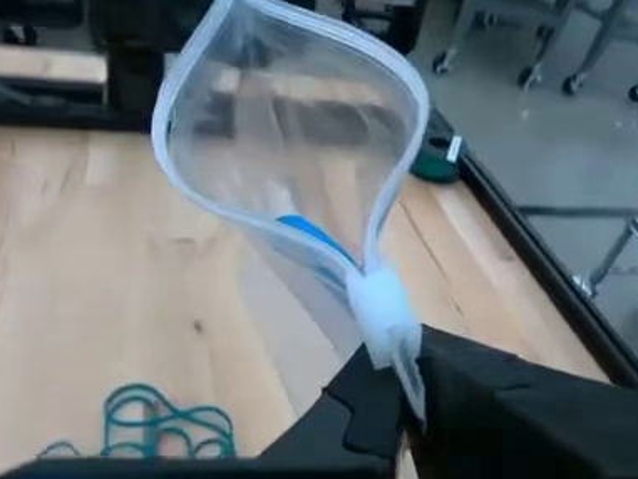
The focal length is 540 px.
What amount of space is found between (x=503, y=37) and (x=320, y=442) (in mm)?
4137

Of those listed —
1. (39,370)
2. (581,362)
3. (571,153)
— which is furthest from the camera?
(571,153)

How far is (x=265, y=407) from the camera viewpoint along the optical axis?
13.76 inches

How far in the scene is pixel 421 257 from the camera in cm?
50.5

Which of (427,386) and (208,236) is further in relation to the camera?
(208,236)

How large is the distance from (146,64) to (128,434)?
1.199ft

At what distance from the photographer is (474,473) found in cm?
6.4

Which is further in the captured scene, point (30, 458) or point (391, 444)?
point (30, 458)

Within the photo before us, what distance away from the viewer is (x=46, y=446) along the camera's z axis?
30.5 cm

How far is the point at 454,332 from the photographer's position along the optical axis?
436mm

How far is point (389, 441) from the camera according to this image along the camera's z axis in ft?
0.198

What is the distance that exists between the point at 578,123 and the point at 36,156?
2895mm

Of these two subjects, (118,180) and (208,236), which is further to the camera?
(118,180)

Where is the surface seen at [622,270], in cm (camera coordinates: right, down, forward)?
(84.8, 8.6, 146.7)

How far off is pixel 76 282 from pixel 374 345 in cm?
36.6

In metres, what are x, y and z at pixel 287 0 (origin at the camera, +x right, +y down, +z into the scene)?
(-0.013, -0.098, 0.224)

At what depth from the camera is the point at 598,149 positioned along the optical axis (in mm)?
2612

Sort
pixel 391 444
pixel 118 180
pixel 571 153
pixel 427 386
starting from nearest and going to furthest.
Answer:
pixel 391 444 < pixel 427 386 < pixel 118 180 < pixel 571 153

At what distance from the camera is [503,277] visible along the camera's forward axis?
50.7 centimetres

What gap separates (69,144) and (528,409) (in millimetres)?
555

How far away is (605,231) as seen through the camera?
1999mm

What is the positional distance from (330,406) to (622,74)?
4026mm

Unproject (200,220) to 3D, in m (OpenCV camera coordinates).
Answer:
(-0.104, -0.017, 0.483)
